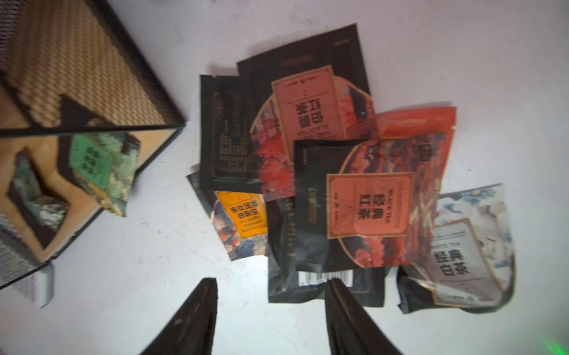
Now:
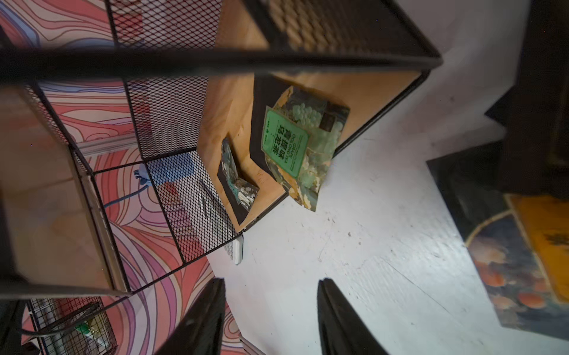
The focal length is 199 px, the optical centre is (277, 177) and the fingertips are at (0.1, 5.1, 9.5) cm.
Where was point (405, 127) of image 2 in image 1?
[178, 156]
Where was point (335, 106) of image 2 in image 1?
[131, 139]
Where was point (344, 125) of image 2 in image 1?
[139, 152]
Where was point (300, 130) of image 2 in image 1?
[106, 152]
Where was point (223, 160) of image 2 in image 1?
[17, 176]
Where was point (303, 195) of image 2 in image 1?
[113, 205]
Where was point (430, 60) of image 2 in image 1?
[178, 123]
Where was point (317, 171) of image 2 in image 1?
[122, 184]
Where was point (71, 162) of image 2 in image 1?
out of view
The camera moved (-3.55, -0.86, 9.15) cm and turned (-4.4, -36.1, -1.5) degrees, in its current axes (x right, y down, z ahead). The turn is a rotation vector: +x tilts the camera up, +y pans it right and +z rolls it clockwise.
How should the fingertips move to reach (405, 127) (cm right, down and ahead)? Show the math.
Same point in image 1: (178, 156)
Lens distortion: small
With the camera's turn undone = (178, 156) rotated by (4.4, 36.1, 1.5) degrees = (311, 142)
Shift in x = 311 - 405 = -94 px
Pixels from centre = 311 - 277 = 34 px
Depth = (focal length * move right - pixels from centre * move ahead) / shift = (199 * (-3.55) - 34 * 9.15) / (-94) = (-706.45 - 311.1) / (-94) = -1017.55 / (-94) = 10.8 cm
Right of the camera = (x - centre x) * depth / focal length = (405 - 277) * 10.8 / 199 = 6.9 cm
Down from the camera = (y - centre y) * depth / focal length = (127 - 177) * 10.8 / 199 = -2.7 cm
Offset = (right, down, depth) - fingertips = (6.9, -2.7, 10.8) - (0.1, 5.1, 9.5) = (6.8, -7.8, 1.3) cm
Between the fingers? no
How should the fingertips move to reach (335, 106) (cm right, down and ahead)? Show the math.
Same point in image 1: (131, 139)
Lens distortion: small
With the camera's turn undone = (131, 139) rotated by (4.4, 36.1, 1.5) degrees = (277, 130)
Shift in x = 277 - 335 = -58 px
Pixels from centre = 277 - 277 = 0 px
Depth = (focal length * move right - pixels from centre * move ahead) / shift = (199 * (-3.55) - 0 * 9.15) / (-58) = (-706.45 - 0) / (-58) = -706.45 / (-58) = 12.2 cm
Right of the camera ~ 3.6 cm
Down from the camera ~ -4.1 cm
Offset = (right, down, depth) - fingertips = (3.6, -4.1, 12.2) - (0.1, 5.1, 9.5) = (3.5, -9.2, 2.7) cm
Between the fingers? no
